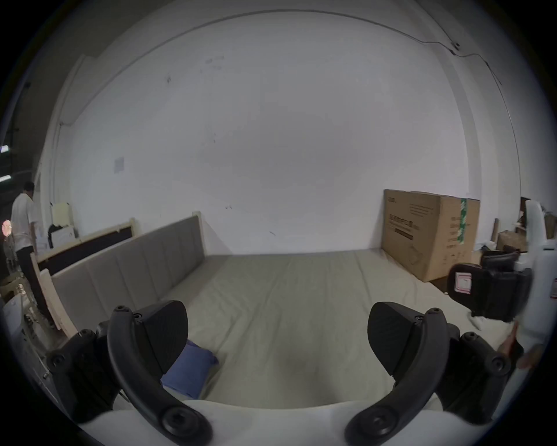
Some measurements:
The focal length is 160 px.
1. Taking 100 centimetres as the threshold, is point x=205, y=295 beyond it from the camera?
no
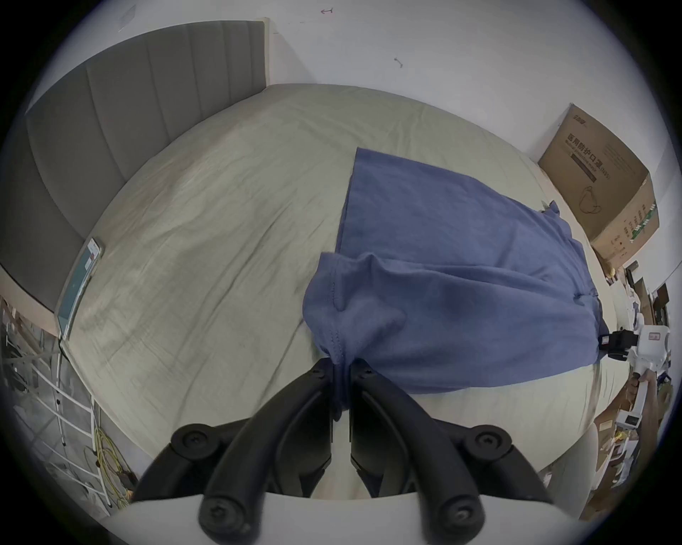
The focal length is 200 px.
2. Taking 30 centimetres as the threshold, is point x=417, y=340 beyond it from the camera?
no
